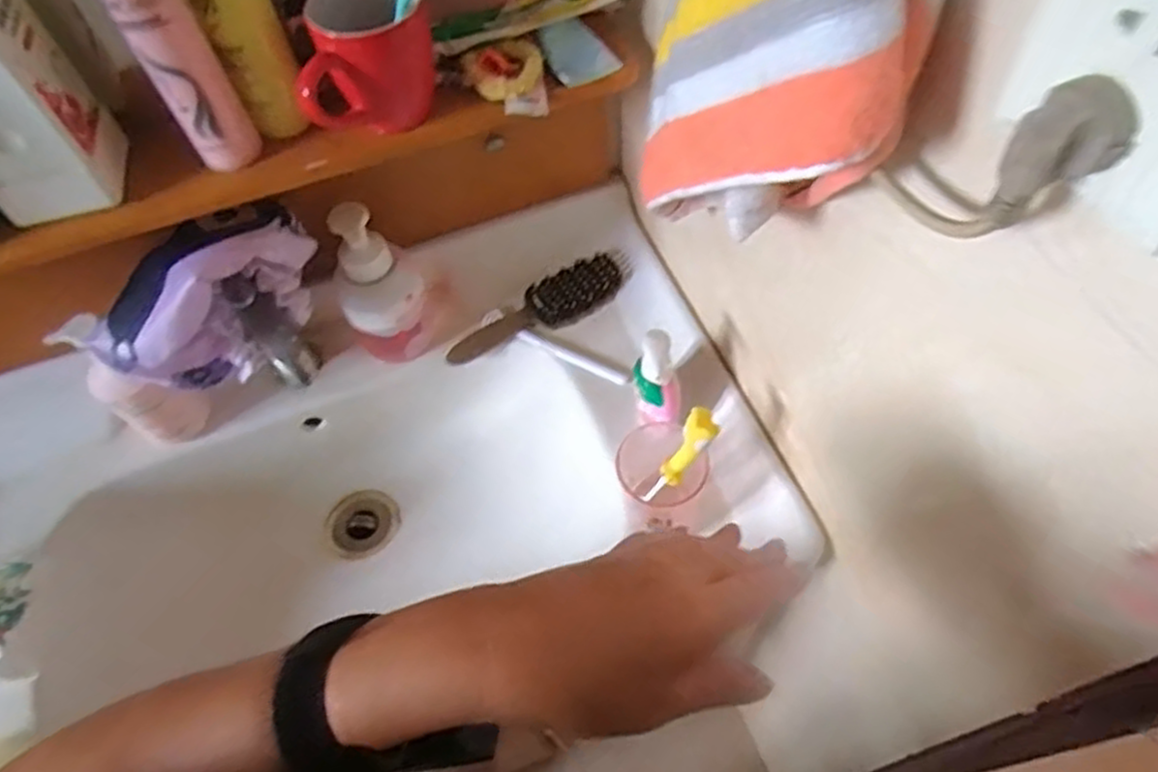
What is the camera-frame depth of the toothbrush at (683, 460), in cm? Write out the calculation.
Edge pixels: (703, 407), (650, 503)
Physical span across the line of sight ≈ 9.3 cm
Span in pixels = sqrt((703 - 650)^2 + (503 - 407)^2) = 110 px
Focal length ≈ 760 px
Distance = focal length * physical span / span in pixels = 760 * 9.3 / 110 = 64.3 cm
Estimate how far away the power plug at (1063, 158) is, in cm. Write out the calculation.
Edge pixels: (987, 205), (1138, 112)
Physical span across the line of sight ≈ 6.3 cm
Span in pixels = sqrt((1138 - 987)^2 + (205 - 112)^2) = 177 px
Distance = focal length * physical span / span in pixels = 760 * 6.3 / 177 = 27.1 cm
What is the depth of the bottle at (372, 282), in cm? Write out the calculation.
Edge pixels: (330, 210), (423, 352)
Physical span across the line of sight ≈ 16.9 cm
Span in pixels = sqrt((423 - 330)^2 + (352 - 210)^2) = 170 px
Distance = focal length * physical span / span in pixels = 760 * 16.9 / 170 = 75.6 cm
